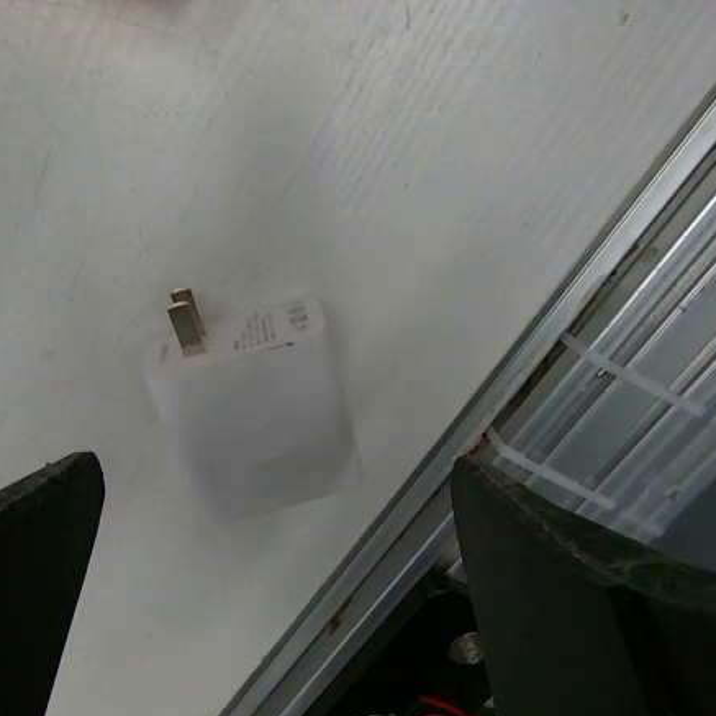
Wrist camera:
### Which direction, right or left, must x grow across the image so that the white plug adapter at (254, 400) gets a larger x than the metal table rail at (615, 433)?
left

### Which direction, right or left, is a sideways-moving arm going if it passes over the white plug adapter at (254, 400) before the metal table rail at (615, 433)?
right

